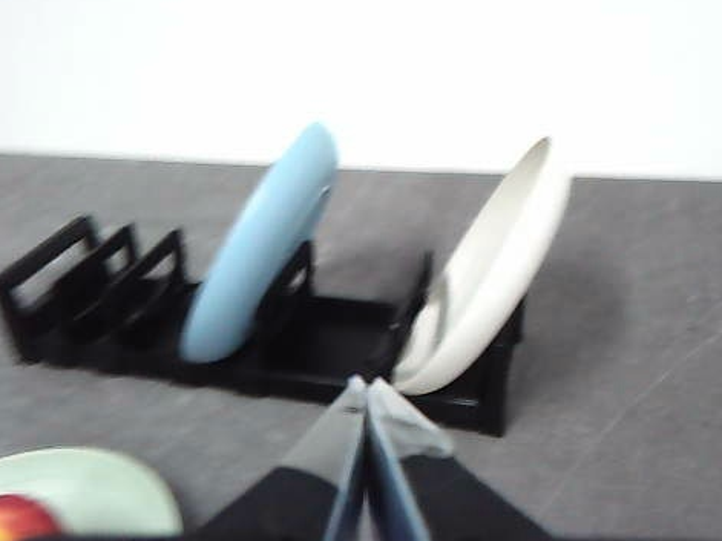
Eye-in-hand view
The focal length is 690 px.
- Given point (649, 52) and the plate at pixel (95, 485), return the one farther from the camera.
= point (649, 52)
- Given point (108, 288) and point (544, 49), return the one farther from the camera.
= point (544, 49)
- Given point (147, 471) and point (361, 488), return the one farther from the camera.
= point (147, 471)
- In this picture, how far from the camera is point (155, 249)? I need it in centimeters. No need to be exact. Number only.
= 56
